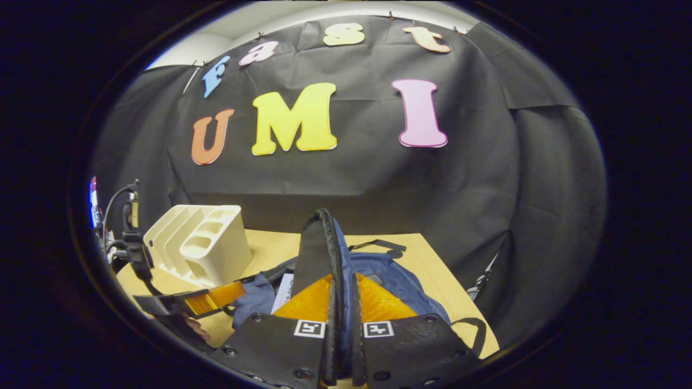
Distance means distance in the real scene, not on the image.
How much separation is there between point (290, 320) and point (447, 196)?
641 millimetres

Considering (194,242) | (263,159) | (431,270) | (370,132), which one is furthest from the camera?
(263,159)

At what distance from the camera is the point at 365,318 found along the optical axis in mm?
77

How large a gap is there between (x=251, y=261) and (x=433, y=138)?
0.72m

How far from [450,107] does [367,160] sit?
377mm

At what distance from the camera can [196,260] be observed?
0.26 metres

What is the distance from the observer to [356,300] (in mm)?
99

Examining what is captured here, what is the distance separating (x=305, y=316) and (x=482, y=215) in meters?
0.71

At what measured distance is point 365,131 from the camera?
1.709 feet

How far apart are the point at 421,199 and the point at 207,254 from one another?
64.6 centimetres

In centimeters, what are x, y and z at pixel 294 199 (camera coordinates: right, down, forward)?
(-17.4, -4.8, 62.5)

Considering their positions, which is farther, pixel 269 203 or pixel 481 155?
pixel 269 203

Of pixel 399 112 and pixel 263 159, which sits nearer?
pixel 399 112

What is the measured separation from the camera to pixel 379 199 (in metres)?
0.59

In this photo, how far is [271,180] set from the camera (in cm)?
62.3

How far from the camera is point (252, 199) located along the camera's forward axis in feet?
2.14

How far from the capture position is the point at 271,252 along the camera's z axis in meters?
0.55

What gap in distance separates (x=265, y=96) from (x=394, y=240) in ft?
2.73

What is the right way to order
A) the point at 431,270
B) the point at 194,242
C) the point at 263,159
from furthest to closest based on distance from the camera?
1. the point at 263,159
2. the point at 431,270
3. the point at 194,242

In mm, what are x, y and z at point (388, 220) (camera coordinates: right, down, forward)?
(167, 38, 635)

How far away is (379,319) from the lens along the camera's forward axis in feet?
0.25

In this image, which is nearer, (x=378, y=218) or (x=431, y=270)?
(x=431, y=270)

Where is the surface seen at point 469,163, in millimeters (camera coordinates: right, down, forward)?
(440, -185, 485)
